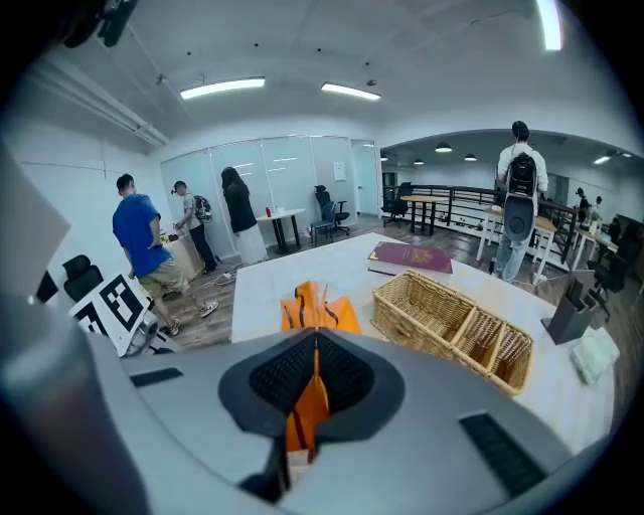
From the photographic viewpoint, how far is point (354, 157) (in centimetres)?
384.6

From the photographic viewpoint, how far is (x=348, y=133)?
3.40 meters

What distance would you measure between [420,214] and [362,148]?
2.51 meters

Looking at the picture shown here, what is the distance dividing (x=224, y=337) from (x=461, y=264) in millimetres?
1760

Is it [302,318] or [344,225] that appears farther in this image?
[344,225]

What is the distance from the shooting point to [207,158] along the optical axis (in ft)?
7.79

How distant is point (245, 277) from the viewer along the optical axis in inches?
23.48

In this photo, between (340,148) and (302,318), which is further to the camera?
(340,148)

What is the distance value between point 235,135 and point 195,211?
6.063 ft

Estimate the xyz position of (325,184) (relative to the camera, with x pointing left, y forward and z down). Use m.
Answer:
(-0.136, 3.590, -1.776)

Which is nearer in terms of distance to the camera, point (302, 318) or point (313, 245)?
point (302, 318)

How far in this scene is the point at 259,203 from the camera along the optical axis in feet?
10.16

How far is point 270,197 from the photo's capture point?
315.9cm

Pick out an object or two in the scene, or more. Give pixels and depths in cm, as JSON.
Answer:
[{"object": "orange tissue pack", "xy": [320, 311], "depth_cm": 12.2}]

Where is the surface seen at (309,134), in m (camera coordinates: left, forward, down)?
(0.252, 3.051, -2.887)

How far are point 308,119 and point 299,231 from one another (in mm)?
2786

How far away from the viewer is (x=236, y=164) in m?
2.67

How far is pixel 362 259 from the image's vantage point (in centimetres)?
62.5
